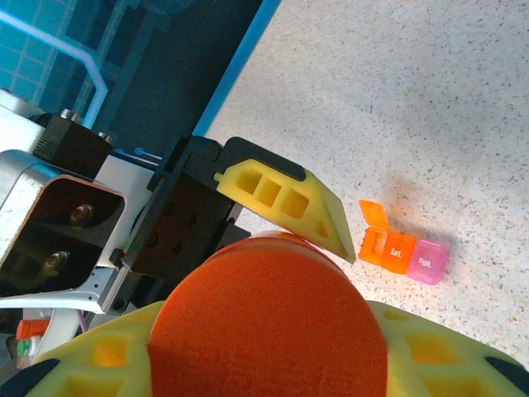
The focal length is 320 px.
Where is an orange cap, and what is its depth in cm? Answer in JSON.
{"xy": [269, 320], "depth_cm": 6.6}
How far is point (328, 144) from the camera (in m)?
0.47
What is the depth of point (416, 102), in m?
0.39
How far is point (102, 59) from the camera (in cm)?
60.8
